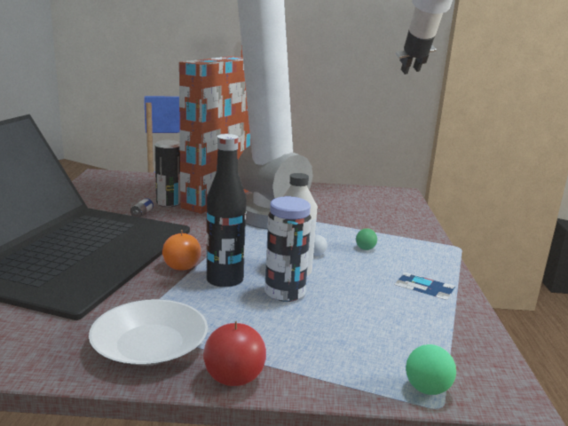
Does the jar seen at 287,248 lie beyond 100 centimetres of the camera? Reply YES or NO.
NO

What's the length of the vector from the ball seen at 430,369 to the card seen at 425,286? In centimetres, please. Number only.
29.3

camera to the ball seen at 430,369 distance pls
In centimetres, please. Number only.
63.2

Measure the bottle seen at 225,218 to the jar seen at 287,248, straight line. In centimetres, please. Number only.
10.5

